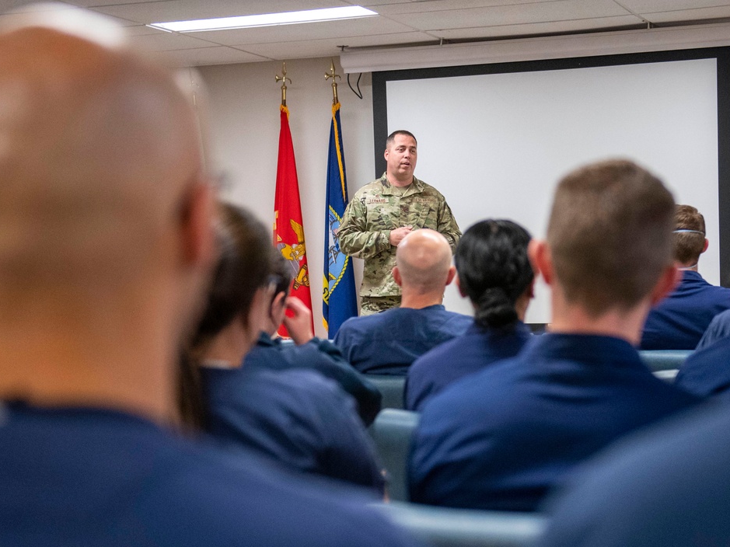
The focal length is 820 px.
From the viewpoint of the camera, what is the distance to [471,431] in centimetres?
135

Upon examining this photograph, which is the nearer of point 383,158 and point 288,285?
point 288,285

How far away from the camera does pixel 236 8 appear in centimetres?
479

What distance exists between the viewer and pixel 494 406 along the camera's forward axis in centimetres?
132

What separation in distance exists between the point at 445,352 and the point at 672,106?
452 centimetres

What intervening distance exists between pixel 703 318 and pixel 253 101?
4.78 metres

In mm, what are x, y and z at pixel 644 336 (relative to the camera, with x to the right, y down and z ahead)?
(1073, 243, 3170)

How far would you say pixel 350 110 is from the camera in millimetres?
6734

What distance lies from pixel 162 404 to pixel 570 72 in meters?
5.97

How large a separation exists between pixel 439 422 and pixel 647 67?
5161 mm

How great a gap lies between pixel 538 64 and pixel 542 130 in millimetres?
478

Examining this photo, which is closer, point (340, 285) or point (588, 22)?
point (588, 22)

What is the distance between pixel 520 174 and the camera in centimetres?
628

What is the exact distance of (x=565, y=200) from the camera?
148 cm

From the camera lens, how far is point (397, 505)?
3.80ft

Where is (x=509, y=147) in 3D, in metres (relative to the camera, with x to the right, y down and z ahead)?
(1.10, -0.96, 6.28)

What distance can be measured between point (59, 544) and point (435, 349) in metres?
1.76

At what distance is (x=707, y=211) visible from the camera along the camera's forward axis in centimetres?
591

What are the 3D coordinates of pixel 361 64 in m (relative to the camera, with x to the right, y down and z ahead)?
(-0.02, -1.59, 6.27)

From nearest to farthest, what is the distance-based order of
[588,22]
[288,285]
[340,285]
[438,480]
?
[438,480] < [288,285] < [588,22] < [340,285]

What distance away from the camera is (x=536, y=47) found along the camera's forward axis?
234 inches

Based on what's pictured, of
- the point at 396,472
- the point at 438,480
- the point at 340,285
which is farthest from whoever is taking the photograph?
the point at 340,285
